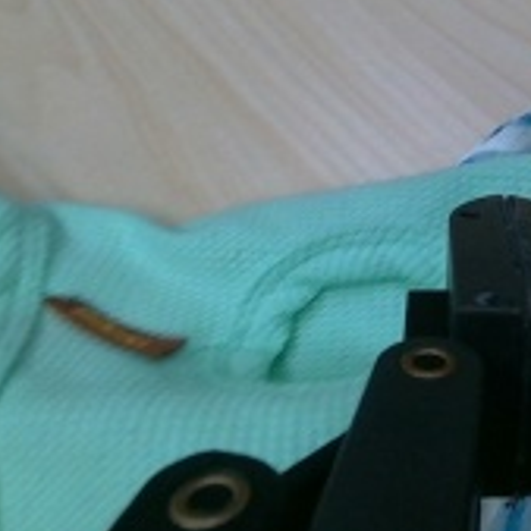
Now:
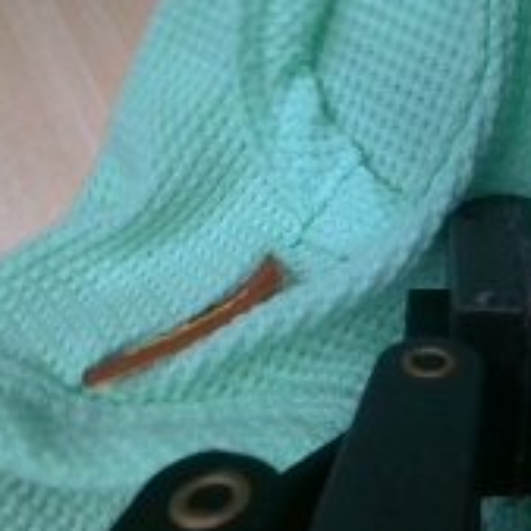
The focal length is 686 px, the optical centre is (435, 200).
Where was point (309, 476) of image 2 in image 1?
on the gripper
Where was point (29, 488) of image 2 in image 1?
out of view
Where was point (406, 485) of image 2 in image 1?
on the gripper
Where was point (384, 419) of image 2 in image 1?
on the gripper
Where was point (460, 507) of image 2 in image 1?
on the gripper
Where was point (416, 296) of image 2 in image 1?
on the gripper
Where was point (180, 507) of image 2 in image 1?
on the gripper
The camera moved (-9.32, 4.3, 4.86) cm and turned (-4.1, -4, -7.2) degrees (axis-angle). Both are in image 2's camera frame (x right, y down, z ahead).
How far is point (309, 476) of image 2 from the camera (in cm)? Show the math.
Match in image 1: it moves with the camera, so can't triangulate
Depth ≈ 6.1 cm
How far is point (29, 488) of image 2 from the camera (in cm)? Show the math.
Match in image 1: out of view, so can't triangulate
Depth ≈ 8.7 cm
